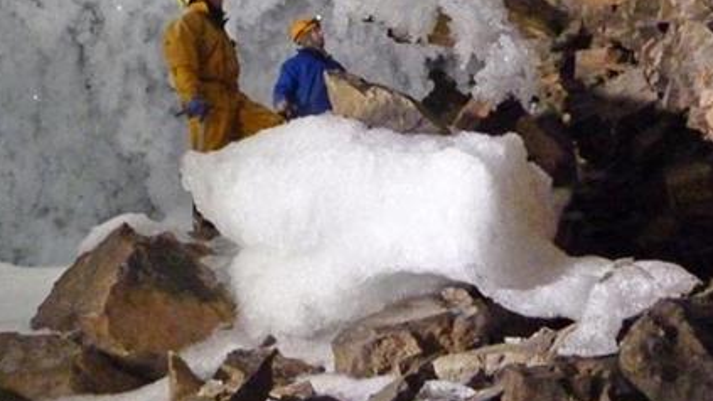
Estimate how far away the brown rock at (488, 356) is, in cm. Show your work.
Edge pixels: (433, 372), (560, 335)
Actual size: about 29.6 cm
Size in pixels = sqrt((560 - 433)^2 + (372 - 335)^2) = 132 px
Focal length: about 1210 px
Distance = focal length * actual size / size in pixels = 1210 * 29.6 / 132 = 271.3 cm
